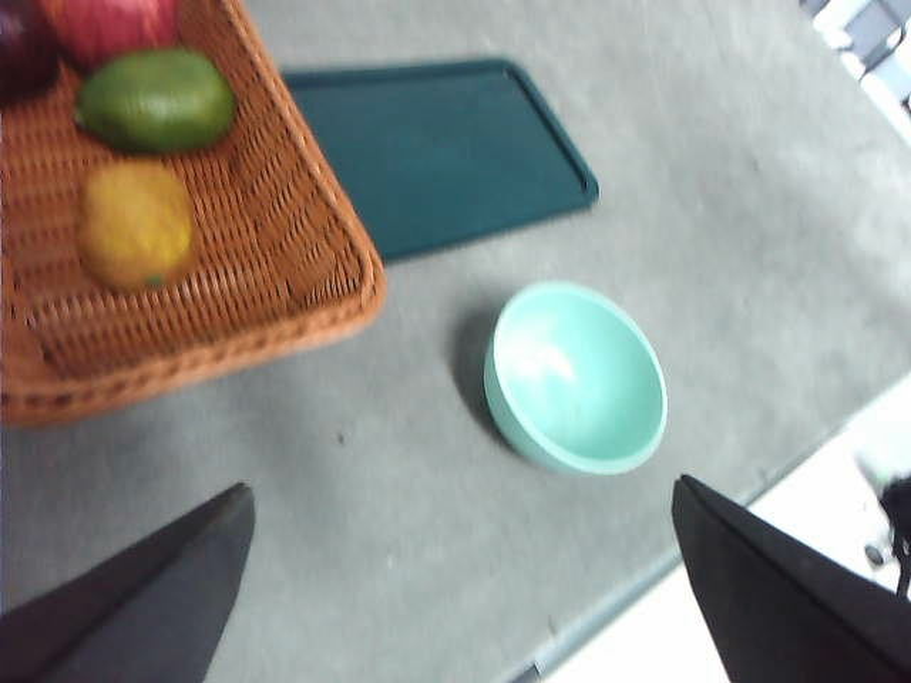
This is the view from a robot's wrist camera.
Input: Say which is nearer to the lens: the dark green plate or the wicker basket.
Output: wicker basket
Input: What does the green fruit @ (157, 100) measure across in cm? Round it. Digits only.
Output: 6
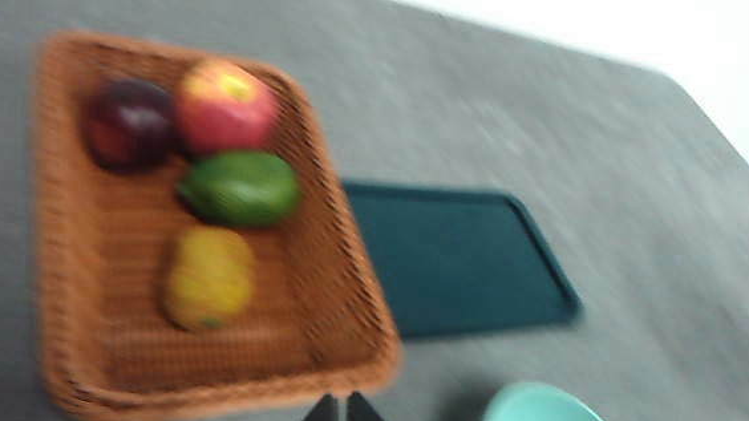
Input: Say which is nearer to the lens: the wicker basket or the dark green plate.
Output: wicker basket
